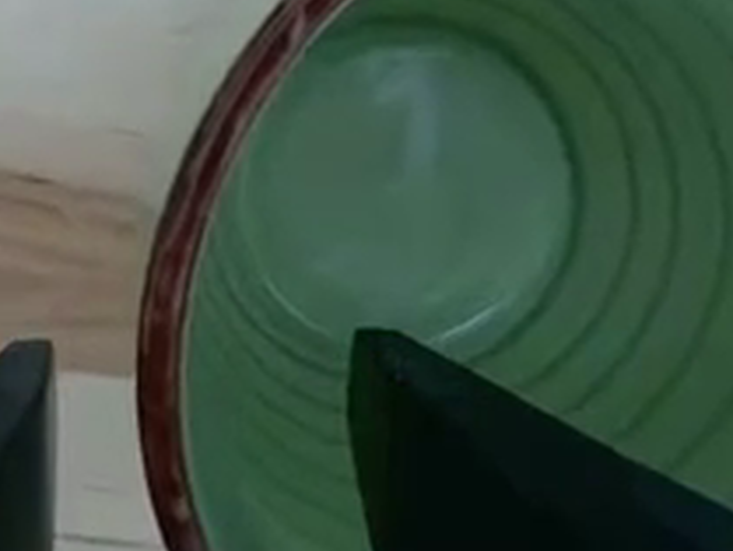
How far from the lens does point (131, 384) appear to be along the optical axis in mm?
196

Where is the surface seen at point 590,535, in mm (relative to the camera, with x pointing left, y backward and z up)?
(-12, -73, -15)

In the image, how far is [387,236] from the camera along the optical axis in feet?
0.65

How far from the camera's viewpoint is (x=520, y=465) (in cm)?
8.2

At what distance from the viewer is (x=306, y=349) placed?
0.20 m

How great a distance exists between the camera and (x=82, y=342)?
0.632 ft

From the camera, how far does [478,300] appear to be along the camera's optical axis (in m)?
0.20

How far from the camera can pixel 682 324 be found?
171mm

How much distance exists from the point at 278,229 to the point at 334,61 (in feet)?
0.10

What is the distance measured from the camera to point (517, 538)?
0.257 ft

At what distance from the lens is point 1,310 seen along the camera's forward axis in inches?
7.40

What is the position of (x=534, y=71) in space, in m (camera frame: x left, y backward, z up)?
(-0.026, -0.191, 0.033)

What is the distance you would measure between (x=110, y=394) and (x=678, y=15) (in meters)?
0.11

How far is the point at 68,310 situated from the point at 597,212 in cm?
8.8

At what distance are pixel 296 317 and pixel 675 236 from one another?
5.9cm

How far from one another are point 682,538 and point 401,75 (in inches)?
5.02

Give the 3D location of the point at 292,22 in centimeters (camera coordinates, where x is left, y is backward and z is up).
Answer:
(0.6, -8.7, 1.9)
